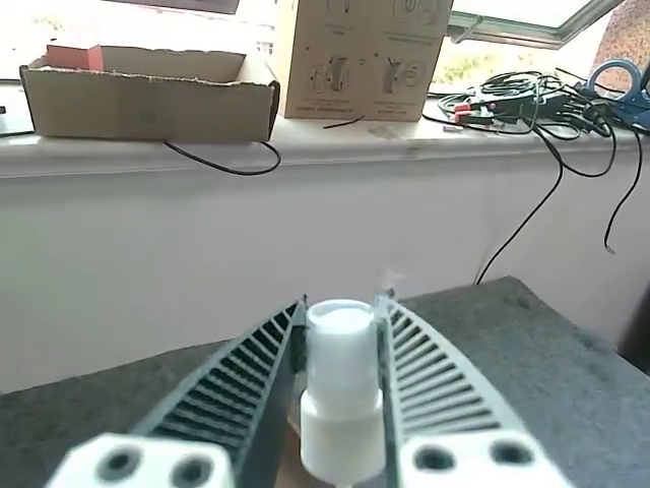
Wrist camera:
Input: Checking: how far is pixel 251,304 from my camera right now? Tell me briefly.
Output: From the lens, pixel 251,304 is about 0.560 meters away.
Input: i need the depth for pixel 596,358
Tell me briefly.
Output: The range from the camera to pixel 596,358 is 0.633 meters.
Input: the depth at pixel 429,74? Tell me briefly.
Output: From the lens, pixel 429,74 is about 0.548 meters away.
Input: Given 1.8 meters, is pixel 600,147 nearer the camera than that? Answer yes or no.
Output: Yes.
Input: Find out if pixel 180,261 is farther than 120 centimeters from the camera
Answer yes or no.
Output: No.
